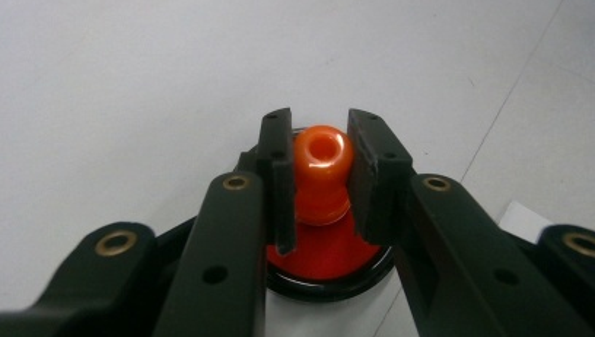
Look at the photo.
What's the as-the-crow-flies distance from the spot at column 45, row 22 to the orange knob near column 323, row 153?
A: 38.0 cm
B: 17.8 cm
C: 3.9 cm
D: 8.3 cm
B
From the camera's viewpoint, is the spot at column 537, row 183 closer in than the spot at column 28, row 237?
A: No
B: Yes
A
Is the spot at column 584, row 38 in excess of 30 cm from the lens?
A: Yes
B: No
B
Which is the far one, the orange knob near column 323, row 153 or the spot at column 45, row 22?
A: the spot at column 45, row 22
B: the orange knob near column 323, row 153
A
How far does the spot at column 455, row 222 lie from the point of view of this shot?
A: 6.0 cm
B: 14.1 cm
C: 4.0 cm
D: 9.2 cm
A
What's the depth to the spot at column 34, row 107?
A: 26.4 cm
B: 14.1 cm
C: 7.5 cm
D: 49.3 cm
B
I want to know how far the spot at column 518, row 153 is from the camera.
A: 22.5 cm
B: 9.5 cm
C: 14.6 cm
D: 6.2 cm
C
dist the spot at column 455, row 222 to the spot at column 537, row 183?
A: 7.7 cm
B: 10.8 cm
B
